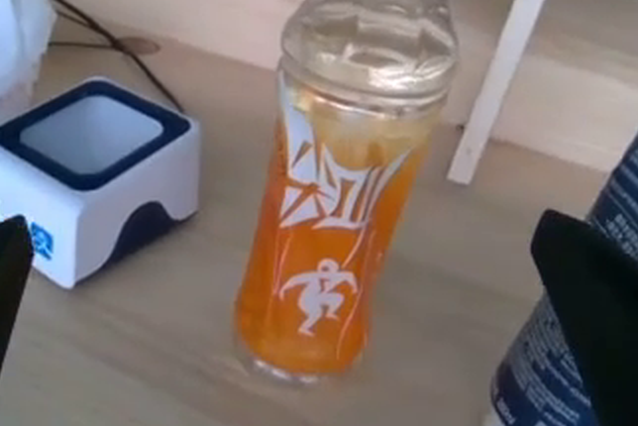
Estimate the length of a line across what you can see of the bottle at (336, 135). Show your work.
Real span ≈ 5.9 cm
Edges: (276, 125), (426, 151)
Apparent span = √((426 − 276)² + (151 − 125)²) = 152 px
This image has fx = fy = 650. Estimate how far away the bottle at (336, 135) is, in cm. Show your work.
Distance from the camera = focal length × real span ÷ apparent span = 650 × 5.9 ÷ 152 = 25.2 cm
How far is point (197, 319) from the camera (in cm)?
35.4
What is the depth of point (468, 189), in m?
0.488
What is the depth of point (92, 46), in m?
0.649
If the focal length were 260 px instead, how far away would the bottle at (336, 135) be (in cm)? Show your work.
Distance from the camera = focal length × real span ÷ apparent span = 260 × 5.9 ÷ 152 = 10.1 cm
